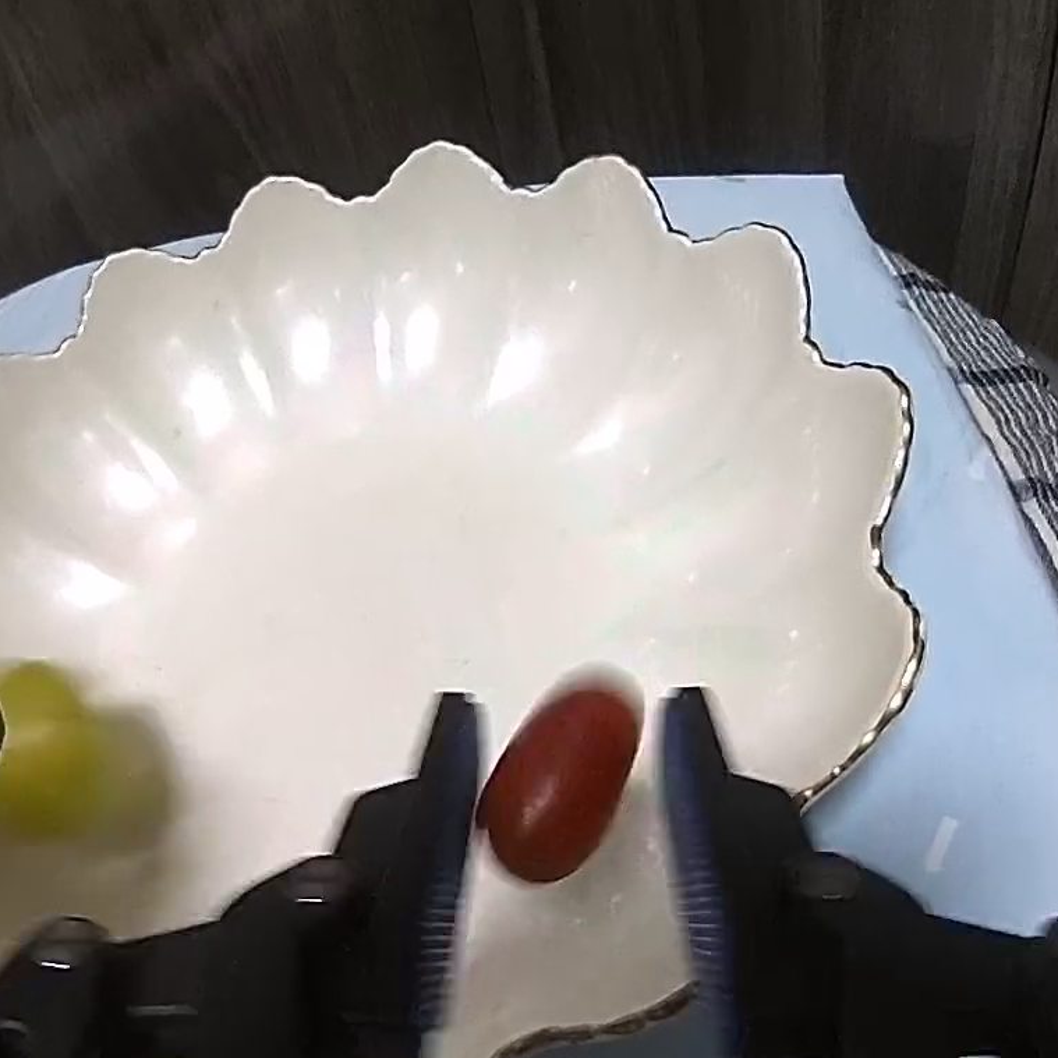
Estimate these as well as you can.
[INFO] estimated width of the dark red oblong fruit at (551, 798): 0.6 in
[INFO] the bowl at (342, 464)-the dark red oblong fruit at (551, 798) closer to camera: the dark red oblong fruit
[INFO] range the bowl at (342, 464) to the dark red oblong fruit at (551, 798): 7.5 in
